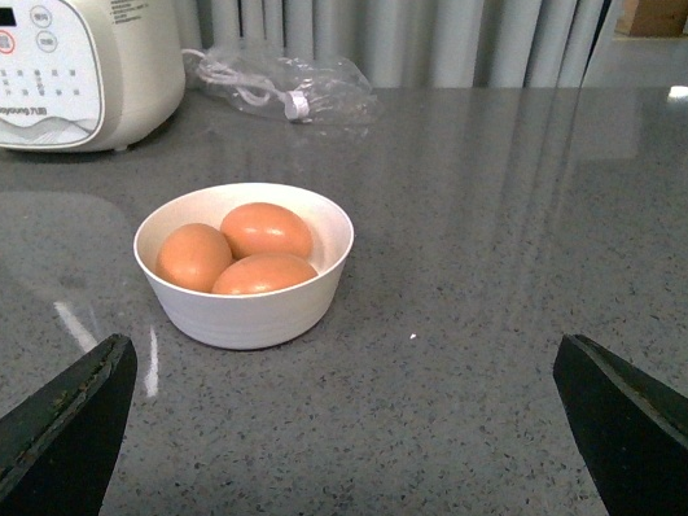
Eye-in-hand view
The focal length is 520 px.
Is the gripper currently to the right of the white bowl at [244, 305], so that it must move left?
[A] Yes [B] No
A
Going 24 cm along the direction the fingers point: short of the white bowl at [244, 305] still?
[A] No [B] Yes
A
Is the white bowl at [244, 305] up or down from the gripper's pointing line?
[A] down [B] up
A
